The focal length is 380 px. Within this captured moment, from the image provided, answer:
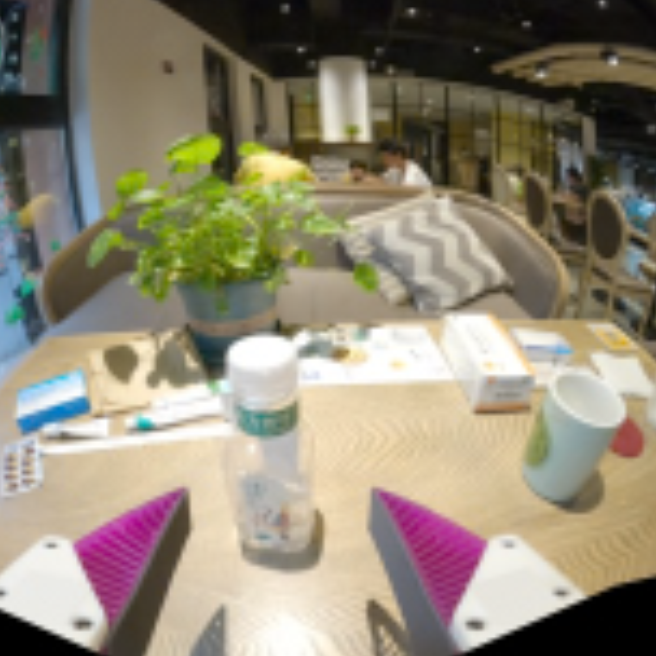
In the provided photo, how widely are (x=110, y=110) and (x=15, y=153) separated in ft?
2.214

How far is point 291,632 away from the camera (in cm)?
18.8

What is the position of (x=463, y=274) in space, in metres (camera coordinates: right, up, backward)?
(0.461, 0.185, -1.208)

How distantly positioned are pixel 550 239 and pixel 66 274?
314.7 centimetres

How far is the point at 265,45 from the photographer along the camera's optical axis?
4.026 metres

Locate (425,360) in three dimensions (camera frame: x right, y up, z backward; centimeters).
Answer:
(13.4, -4.2, -50.4)

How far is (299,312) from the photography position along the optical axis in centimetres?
114.2

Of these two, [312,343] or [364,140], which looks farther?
[364,140]

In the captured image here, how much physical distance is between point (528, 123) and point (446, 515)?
23.640 ft

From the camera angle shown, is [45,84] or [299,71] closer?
[45,84]

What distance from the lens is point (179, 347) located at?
0.463 meters

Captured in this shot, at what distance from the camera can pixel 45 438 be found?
1.095ft

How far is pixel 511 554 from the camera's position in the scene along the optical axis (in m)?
0.090

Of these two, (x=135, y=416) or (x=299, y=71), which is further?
(x=299, y=71)

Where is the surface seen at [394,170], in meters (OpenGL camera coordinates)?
(0.516, 1.160, -2.591)

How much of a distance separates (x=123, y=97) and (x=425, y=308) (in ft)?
6.223

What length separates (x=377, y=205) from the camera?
1436 mm

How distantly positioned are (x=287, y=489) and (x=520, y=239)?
1330 millimetres

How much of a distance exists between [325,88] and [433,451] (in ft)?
17.416

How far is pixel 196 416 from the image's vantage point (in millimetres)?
384

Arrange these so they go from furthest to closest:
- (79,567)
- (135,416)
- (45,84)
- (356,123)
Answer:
(356,123) → (45,84) → (135,416) → (79,567)

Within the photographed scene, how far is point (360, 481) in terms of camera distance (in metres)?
0.318

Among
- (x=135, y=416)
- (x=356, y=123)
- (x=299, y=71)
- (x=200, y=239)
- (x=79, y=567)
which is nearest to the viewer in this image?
(x=79, y=567)
